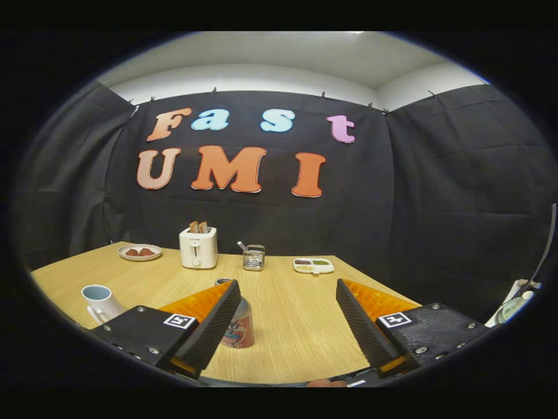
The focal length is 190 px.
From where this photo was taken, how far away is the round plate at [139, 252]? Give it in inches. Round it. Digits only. 27
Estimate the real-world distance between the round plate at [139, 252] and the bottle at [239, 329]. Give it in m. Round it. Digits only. 0.75
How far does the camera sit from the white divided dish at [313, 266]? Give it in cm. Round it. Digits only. 74
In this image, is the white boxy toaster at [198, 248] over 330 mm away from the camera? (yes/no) yes
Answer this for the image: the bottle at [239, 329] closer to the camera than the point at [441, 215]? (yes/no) yes
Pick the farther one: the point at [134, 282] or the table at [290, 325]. point at [134, 282]
